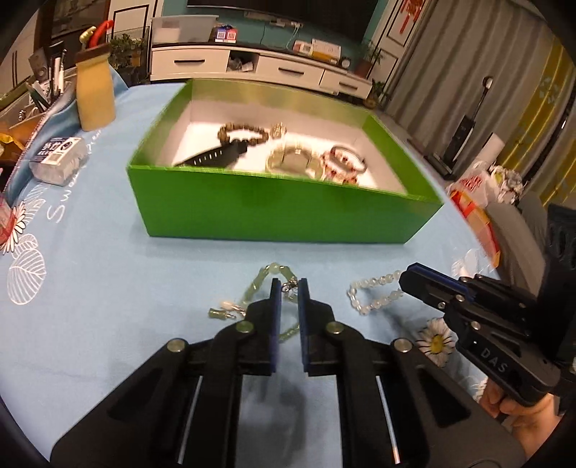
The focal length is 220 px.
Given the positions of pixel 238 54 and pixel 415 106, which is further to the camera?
pixel 415 106

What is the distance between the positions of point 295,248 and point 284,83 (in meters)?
1.887

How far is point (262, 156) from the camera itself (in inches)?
10.40

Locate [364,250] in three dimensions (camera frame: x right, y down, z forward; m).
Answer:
(0.079, 0.022, 0.217)

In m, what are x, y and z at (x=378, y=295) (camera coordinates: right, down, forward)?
(0.084, 0.063, 0.188)

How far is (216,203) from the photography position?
5.60 inches

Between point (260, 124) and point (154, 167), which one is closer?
point (154, 167)

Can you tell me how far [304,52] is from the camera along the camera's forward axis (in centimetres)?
153.5

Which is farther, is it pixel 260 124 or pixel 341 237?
pixel 260 124

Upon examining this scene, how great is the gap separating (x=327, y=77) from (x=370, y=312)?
2.074 m

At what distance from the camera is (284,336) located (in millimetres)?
145

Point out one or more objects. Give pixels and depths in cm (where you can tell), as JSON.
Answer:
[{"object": "small clear packet", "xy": [58, 162]}, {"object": "green bead bracelet", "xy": [257, 284]}, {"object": "green box", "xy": [281, 212], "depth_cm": 16.0}, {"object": "yellow bottle", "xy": [94, 94]}]

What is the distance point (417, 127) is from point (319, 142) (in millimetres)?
2401

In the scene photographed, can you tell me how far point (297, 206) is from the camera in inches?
6.21

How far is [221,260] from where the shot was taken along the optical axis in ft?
0.552

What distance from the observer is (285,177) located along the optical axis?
5.27 inches

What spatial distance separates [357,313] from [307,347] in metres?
0.116

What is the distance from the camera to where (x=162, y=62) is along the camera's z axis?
3.500 ft
